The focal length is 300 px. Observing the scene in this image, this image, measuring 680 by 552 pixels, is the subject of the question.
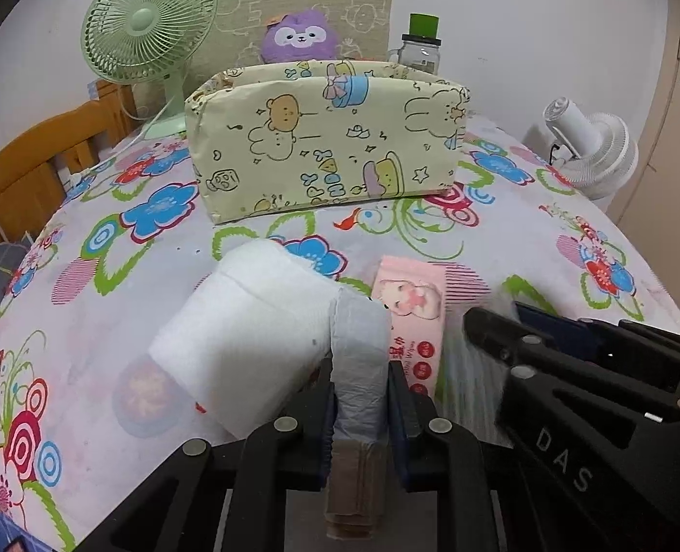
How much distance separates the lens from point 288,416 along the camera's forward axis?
0.08m

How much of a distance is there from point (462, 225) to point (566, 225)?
0.13m

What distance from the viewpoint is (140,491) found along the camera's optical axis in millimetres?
45

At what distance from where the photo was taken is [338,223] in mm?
208

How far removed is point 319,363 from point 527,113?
88.3 centimetres

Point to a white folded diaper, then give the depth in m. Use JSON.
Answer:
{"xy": [253, 335], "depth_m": 0.121}

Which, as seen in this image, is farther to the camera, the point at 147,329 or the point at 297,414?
the point at 147,329

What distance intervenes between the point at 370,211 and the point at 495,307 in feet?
0.36

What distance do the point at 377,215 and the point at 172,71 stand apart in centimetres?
41.1

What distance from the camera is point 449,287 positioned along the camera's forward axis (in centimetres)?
17.0

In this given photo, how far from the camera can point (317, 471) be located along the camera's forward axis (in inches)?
2.46

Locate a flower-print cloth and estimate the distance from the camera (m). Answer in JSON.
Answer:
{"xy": [112, 301], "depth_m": 0.160}

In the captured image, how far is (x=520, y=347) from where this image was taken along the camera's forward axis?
0.277 ft

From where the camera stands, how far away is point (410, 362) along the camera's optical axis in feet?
0.41

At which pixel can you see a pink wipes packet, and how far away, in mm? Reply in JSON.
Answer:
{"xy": [411, 310], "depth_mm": 143}

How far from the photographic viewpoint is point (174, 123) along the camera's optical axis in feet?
1.29

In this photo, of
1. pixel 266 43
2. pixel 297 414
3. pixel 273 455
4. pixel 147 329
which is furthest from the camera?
pixel 266 43

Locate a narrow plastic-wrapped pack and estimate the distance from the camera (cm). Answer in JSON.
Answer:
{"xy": [360, 364], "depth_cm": 10.2}

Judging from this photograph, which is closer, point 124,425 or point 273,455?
point 273,455

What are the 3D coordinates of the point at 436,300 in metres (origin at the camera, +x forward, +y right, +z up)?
(0.147, 0.050, -0.012)

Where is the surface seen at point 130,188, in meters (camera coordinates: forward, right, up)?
(0.270, -0.240, 0.103)
